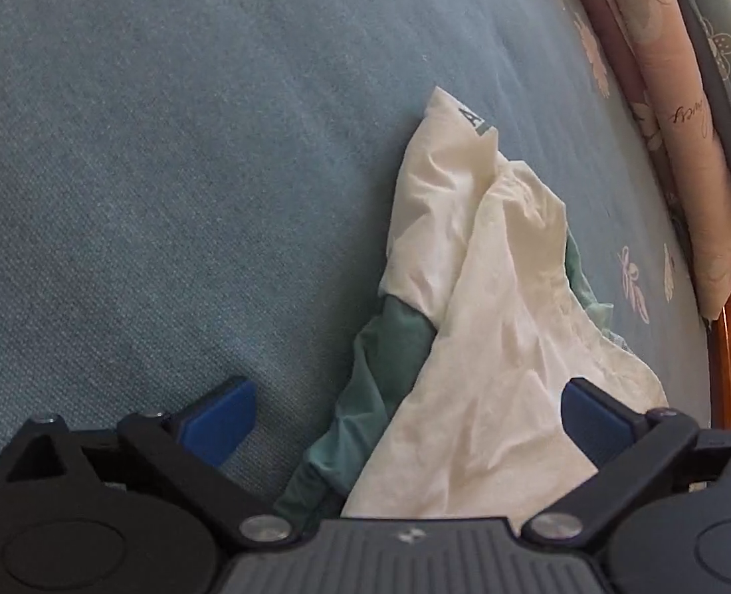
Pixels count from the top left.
Guess how far the point at (x=688, y=285) is from the lens.
That's 978 millimeters.
Give the depth of the point at (x=175, y=310) relative to the camera.
Estimated at 135 millimeters.
What's the distance to the point at (x=438, y=271) from the camera position?
180 millimeters.
What is the depth separation between the point at (x=622, y=571) and the point at (x=163, y=286), the farther of the two?
The point at (x=163, y=286) is farther by 85 millimeters.
Can you tell if the point at (x=407, y=410) is more than 95 millimeters away from the camera? True or false?
true
